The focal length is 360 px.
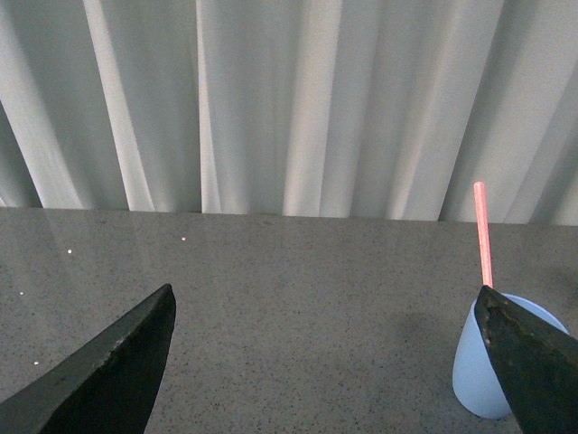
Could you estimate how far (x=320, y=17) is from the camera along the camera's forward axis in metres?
0.474

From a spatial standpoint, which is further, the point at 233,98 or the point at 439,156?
the point at 439,156

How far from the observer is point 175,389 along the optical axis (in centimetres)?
35.9

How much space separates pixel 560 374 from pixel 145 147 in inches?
23.31

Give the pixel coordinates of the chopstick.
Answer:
(483, 233)

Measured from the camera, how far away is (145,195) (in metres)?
0.626

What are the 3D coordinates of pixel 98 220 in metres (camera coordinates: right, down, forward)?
(-0.331, -0.004, 0.625)

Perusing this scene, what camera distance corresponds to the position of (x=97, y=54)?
0.486 m

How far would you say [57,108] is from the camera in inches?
21.77

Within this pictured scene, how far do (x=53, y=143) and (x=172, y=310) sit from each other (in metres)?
0.605

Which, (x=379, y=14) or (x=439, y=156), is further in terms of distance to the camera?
(x=439, y=156)

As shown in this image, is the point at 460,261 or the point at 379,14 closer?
the point at 379,14

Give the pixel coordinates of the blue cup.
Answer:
[479,374]

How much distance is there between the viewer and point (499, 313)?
0.089 meters

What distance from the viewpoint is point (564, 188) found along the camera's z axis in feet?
2.110

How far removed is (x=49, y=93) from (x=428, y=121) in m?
0.573

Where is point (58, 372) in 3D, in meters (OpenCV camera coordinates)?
(-0.043, 0.028, 0.066)

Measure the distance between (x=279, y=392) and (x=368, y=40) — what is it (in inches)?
17.99

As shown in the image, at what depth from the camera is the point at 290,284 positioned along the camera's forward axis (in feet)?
1.636
